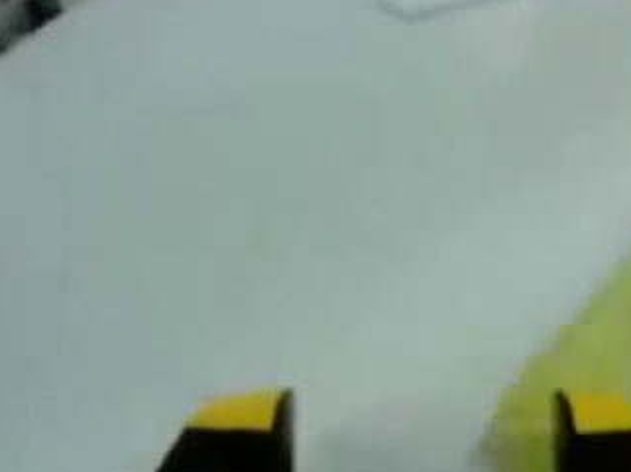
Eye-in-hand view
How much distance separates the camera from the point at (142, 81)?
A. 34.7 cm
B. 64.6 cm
A

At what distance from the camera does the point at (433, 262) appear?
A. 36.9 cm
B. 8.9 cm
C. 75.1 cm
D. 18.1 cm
D

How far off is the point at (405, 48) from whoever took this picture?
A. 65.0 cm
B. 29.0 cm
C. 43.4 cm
B

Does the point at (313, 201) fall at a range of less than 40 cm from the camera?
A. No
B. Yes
B

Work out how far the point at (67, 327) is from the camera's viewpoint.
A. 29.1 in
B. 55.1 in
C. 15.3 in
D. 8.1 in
D

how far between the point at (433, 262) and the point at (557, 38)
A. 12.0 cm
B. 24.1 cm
B

